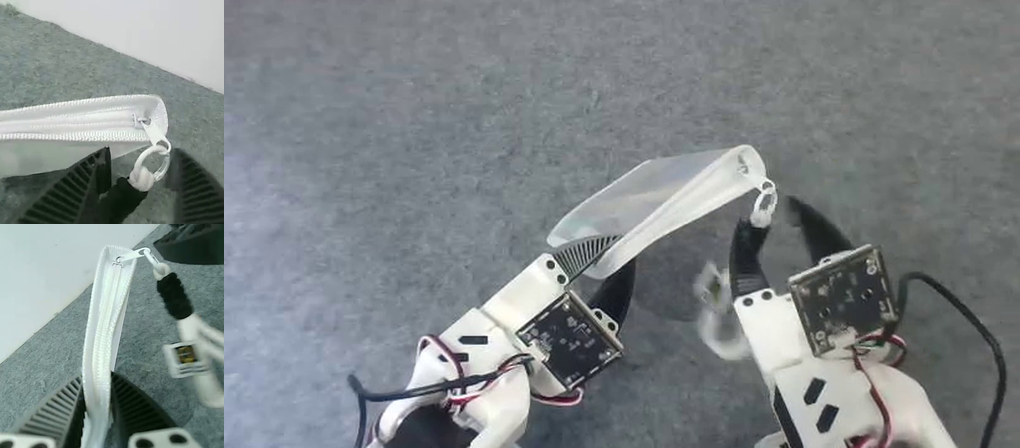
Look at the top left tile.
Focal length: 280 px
Prompt: The spot at x=19, y=107 and the spot at x=153, y=31: distance in mm?
Response: 267 millimetres

Prompt: please estimate depth for the spot at x=19, y=107
I need it in mm.
Response: 406 millimetres

Prompt: Report the depth value at the spot at x=213, y=99. I need it in mm.
Response: 492 millimetres

